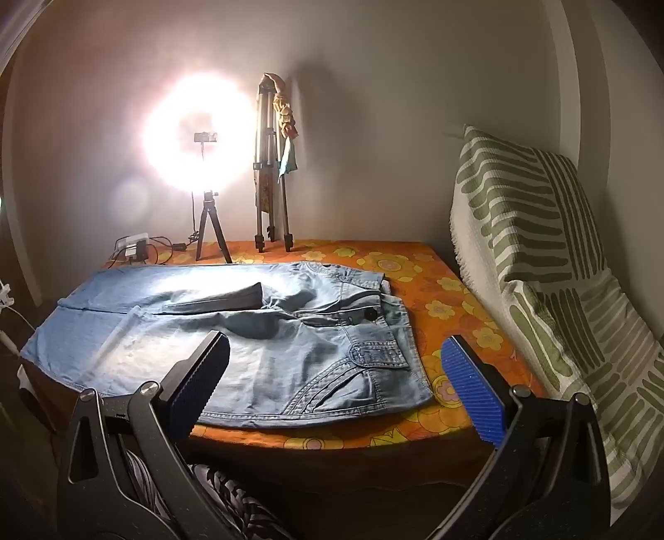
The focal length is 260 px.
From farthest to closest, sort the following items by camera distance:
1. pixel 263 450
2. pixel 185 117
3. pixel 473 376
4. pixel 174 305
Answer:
pixel 185 117, pixel 174 305, pixel 263 450, pixel 473 376

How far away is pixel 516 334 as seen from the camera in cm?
44.0

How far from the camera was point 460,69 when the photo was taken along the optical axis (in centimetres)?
58.6

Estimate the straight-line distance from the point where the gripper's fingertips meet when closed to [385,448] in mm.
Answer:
234

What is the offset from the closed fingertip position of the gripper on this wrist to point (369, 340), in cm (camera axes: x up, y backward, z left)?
(-8.6, -26.6, -5.7)

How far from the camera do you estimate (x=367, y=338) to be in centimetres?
39.7

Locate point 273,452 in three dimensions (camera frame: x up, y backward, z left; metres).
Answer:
(-0.228, -0.243, 0.072)

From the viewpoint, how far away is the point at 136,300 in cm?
48.1

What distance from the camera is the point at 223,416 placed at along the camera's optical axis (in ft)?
0.88

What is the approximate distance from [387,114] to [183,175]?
67.7 cm

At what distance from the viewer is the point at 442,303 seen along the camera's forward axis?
0.53 metres

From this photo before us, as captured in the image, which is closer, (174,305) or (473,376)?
(473,376)

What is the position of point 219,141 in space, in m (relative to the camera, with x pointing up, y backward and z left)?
(0.378, -0.668, 0.349)

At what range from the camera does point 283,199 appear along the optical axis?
2.396 ft

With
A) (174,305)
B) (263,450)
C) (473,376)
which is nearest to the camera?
(473,376)

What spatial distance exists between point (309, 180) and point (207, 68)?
0.52 metres

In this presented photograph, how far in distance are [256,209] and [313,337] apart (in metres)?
0.53

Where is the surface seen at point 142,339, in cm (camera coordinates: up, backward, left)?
(-14.2, -36.7, 35.6)

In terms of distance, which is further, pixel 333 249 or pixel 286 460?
pixel 333 249

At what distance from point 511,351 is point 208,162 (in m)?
0.92

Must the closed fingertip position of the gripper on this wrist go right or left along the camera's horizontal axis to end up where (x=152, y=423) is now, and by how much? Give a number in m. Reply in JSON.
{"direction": "left", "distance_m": 0.055}

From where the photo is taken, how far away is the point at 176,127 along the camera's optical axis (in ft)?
2.05

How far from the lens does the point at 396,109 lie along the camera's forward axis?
2.186ft

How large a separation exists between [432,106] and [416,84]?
0.295ft

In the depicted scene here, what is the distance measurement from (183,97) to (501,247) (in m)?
1.02

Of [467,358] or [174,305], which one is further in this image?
[174,305]

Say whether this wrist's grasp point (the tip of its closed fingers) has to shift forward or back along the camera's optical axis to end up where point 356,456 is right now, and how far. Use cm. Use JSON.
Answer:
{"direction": "forward", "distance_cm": 12.1}
